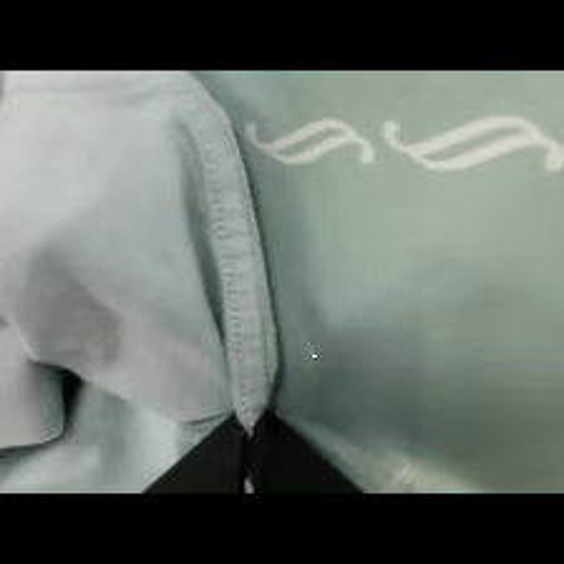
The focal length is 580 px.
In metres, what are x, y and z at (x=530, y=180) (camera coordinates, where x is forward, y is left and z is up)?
(0.095, -0.047, 0.022)

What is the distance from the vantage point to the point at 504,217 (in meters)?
0.10

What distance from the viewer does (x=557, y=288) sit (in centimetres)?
9.9

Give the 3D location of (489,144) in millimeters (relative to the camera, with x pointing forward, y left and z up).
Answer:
(96, -41, 28)

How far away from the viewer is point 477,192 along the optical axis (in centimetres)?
10.1

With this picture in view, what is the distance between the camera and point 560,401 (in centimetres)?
10.6

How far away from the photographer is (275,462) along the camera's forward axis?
142 millimetres

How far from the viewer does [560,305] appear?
0.10 m

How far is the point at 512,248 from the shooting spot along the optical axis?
0.331 feet

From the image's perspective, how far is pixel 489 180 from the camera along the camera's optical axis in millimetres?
99

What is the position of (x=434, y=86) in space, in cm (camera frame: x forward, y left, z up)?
(9.8, -3.2, 3.9)

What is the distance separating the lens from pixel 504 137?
9.4cm
